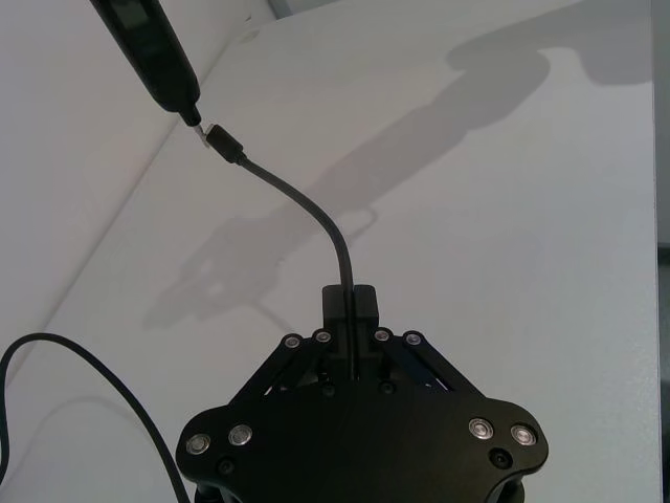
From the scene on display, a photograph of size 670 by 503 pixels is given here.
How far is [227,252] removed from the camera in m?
0.375

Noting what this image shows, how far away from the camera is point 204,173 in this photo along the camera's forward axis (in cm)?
47.7

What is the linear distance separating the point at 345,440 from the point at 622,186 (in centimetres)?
26.3

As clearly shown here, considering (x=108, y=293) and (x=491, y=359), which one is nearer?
(x=491, y=359)

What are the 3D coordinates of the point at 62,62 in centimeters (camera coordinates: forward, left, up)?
(44.9, 29.9, 21.0)

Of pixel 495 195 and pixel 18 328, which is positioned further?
pixel 18 328

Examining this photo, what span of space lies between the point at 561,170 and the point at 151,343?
34.7cm

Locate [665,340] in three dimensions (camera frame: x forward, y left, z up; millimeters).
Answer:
(246, -200, -52)

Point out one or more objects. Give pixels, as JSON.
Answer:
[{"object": "cable", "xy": [319, 213]}, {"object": "plug", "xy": [222, 141]}]

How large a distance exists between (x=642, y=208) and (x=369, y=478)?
0.253m

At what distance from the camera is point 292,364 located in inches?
5.40

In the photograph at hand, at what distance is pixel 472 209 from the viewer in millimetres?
299

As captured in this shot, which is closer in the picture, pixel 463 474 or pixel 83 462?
pixel 463 474

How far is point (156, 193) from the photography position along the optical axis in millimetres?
495

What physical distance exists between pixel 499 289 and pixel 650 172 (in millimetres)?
126

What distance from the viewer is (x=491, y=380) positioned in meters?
0.225

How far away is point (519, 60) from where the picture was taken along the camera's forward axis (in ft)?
1.237

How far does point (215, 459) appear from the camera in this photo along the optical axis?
97 millimetres
